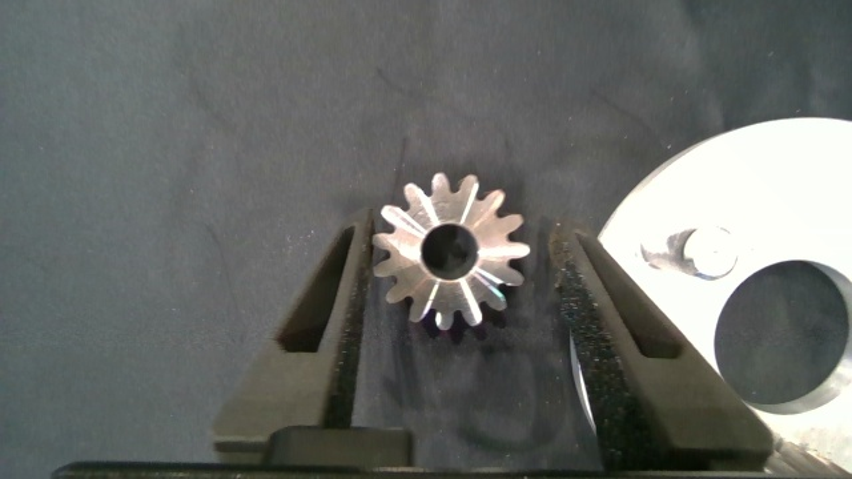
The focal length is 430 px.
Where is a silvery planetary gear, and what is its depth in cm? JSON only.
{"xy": [450, 266], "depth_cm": 12.5}
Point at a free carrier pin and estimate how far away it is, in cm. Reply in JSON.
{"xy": [704, 250], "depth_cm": 10.9}
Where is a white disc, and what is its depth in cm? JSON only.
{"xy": [787, 173], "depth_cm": 13.3}
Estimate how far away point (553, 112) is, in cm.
13.8
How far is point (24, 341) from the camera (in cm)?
14.2
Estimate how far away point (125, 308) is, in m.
0.141
